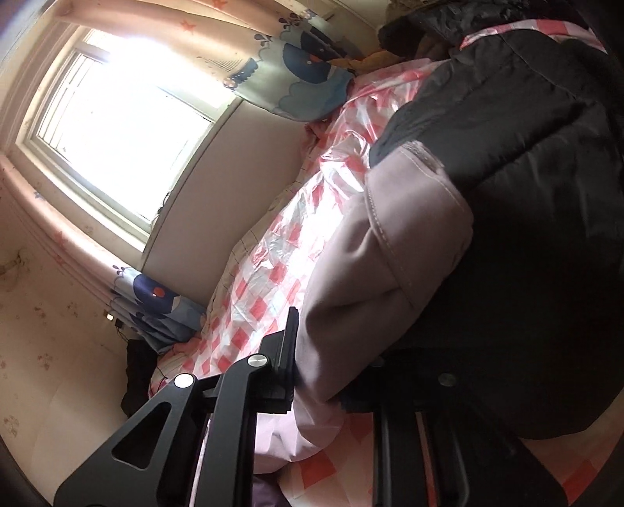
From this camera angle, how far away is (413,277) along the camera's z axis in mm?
64

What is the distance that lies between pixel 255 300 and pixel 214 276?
0.454m

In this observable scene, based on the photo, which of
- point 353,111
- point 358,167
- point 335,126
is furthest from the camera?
point 335,126

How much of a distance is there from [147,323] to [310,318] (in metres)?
1.182

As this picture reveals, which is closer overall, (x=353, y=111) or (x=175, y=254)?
(x=353, y=111)

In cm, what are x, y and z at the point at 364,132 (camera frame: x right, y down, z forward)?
(12.6, -28.1, 50.0)

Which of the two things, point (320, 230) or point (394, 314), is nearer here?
point (394, 314)

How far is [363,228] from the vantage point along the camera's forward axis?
0.071m

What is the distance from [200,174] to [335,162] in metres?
0.639

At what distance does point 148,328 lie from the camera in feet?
3.030

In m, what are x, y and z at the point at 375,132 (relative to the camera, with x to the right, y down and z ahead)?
(0.143, -0.265, 0.467)

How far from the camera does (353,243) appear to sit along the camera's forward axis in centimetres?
7.1

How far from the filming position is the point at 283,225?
67.2 cm

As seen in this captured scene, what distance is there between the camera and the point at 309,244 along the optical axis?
0.548 metres

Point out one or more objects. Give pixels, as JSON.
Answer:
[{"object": "black padded coat", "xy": [526, 194]}]

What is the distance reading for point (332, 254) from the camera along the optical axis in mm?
74

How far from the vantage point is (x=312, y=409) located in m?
0.078

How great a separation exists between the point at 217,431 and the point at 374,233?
2.73 inches
